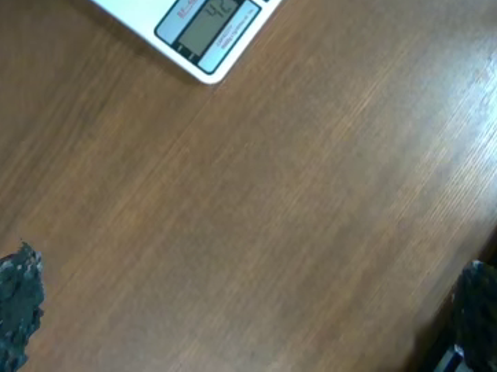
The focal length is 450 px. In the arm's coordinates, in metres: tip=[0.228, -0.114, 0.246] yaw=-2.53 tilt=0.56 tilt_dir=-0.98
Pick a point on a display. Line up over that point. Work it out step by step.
Display: pixel (220, 7)
Going straight down, the gripper lands at: (249, 202)
Gap right in the image ≈ -0.025 m
Gap up in the image ≈ 0.151 m
Image right, in the arm's axes = (cos(yaw), sin(yaw)) = (cos(-2.53), sin(-2.53)) = (-0.819, -0.574)
Image up, in the arm's axes = (-sin(yaw), cos(yaw)) = (0.574, -0.819)
Move = gap right × image right + gap up × image up = -0.025 × (-0.819, -0.574) + 0.151 × (0.574, -0.819) = (0.107, -0.109) m
Goal = tip + move = (0.228, -0.114) + (0.107, -0.109) = (0.335, -0.223) m
Length of the move = √(0.107² + (-0.109)²) = 0.153 m
Lined up before the move (within 0.02 m)? 0.153 ≥ 0.02, so no
